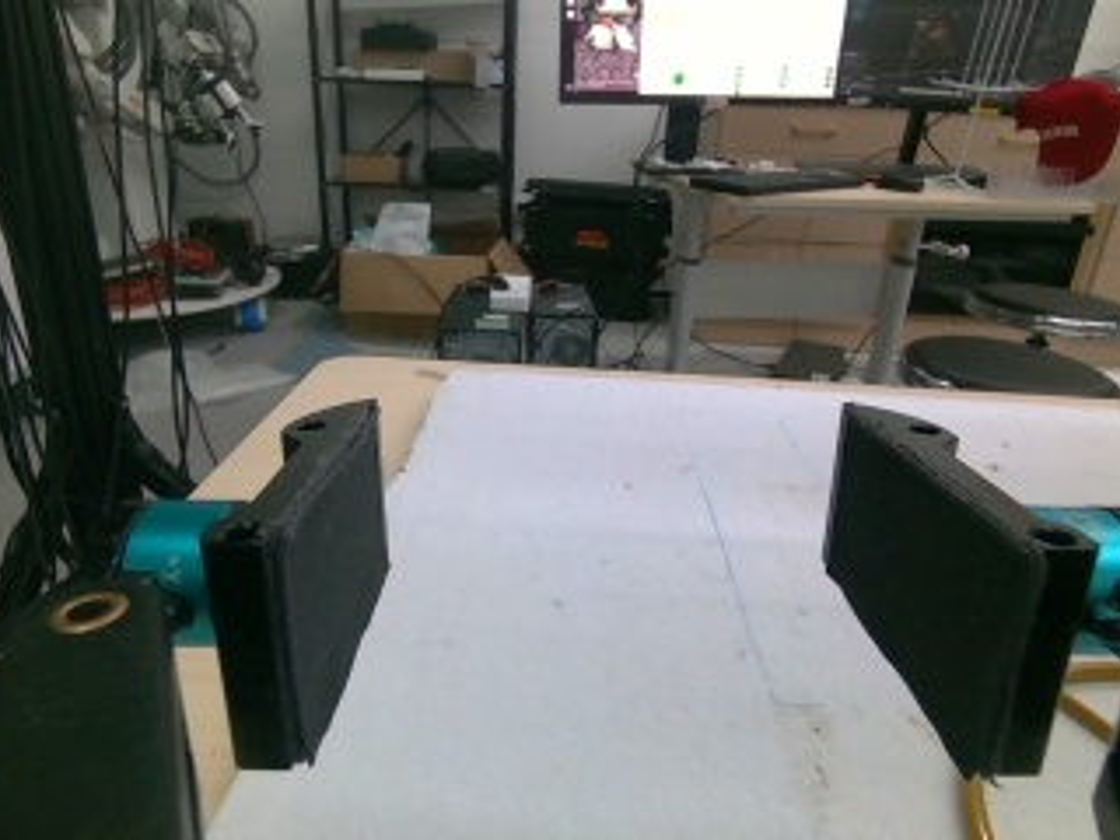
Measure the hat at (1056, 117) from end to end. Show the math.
True size ≈ 20.4 cm
Edges: (1019, 101), (1115, 144)
Apparent size = √((1115 - 1019)² + (144 - 101)²) = 105 px
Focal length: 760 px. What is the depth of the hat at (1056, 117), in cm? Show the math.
Distance from the camera = focal length × true size / apparent size = 760 × 20.4 / 105 = 147.7 cm
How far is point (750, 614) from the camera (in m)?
0.253
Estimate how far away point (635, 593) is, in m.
0.262
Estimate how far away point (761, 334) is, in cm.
270.5
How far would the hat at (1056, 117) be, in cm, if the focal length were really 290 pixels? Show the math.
Distance from the camera = focal length × true size / apparent size = 290 × 20.4 / 105 = 56.3 cm
